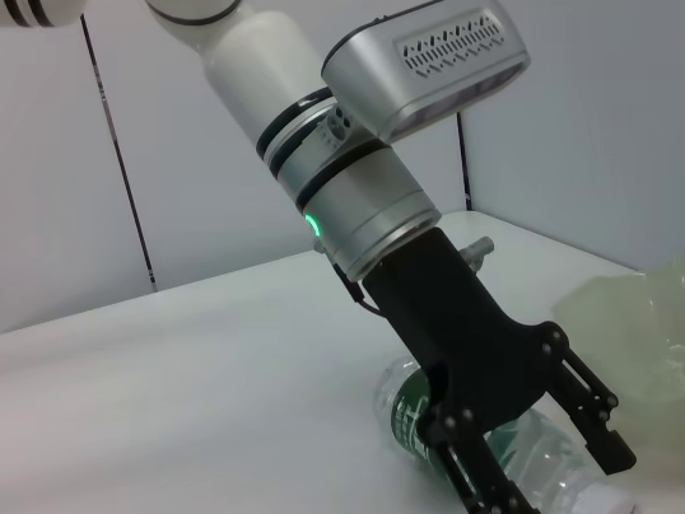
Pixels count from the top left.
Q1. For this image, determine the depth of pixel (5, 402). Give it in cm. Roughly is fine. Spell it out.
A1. sixty-seven centimetres

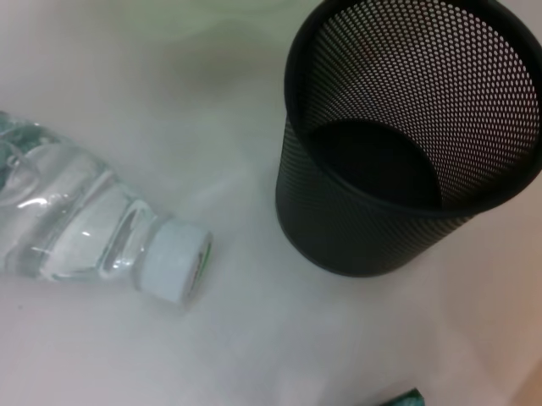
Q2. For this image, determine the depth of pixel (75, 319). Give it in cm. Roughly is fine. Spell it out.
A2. twenty-three centimetres

